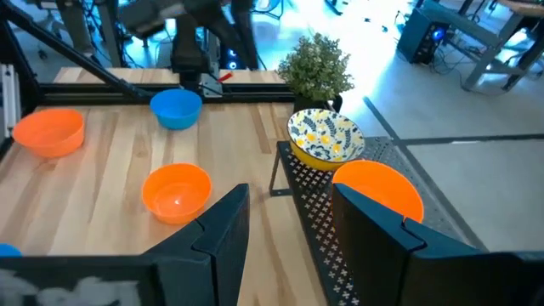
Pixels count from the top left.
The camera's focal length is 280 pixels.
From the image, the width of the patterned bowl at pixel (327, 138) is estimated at 4 inches.
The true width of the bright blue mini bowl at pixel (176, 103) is 4 inches.
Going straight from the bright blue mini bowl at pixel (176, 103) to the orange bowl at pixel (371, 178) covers 20 inches.
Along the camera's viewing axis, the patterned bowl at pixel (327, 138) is 18 inches out.
